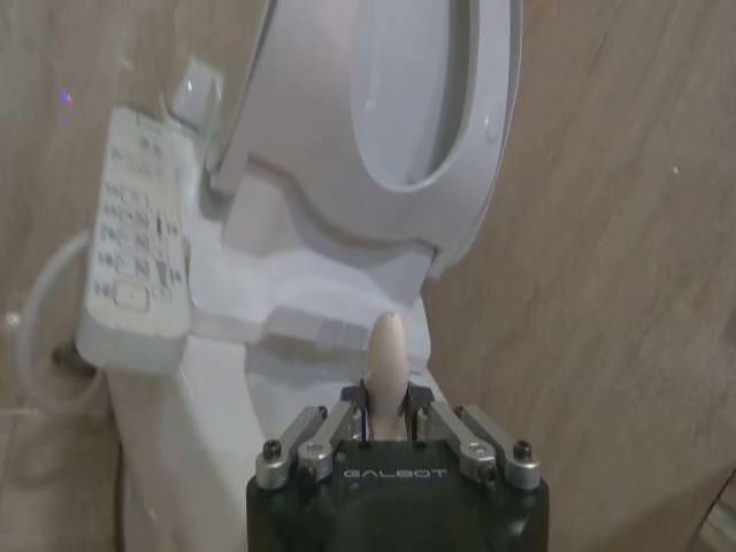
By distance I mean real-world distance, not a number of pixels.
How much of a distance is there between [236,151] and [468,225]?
1.158 ft

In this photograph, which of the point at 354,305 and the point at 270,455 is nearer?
the point at 270,455

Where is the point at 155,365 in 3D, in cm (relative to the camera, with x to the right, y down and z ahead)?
(-14.5, 4.3, 24.8)

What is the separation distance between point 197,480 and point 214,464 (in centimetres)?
2.1

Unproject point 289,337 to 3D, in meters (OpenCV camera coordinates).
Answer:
(-0.104, 0.055, 0.469)

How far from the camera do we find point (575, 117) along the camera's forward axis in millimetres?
803

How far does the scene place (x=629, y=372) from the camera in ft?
2.154

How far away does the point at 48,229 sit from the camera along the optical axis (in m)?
0.605

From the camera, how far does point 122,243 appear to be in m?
0.283

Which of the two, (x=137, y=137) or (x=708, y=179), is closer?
(x=137, y=137)

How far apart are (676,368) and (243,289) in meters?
0.686

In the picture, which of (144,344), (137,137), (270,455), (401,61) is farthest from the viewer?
(401,61)

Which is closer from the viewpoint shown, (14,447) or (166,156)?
(166,156)

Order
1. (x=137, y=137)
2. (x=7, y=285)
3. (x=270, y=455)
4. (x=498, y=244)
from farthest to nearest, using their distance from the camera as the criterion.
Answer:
1. (x=498, y=244)
2. (x=7, y=285)
3. (x=137, y=137)
4. (x=270, y=455)

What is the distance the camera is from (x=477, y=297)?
91.7cm

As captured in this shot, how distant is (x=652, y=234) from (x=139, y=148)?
80.1 centimetres

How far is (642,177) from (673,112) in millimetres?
98

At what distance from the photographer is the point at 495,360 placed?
2.807 feet

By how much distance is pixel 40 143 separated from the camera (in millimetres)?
566

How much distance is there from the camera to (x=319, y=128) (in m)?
0.411

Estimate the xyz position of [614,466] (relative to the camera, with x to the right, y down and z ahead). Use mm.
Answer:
(432, 249, 653)

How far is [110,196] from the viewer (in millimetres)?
312

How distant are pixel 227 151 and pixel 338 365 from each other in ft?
0.889
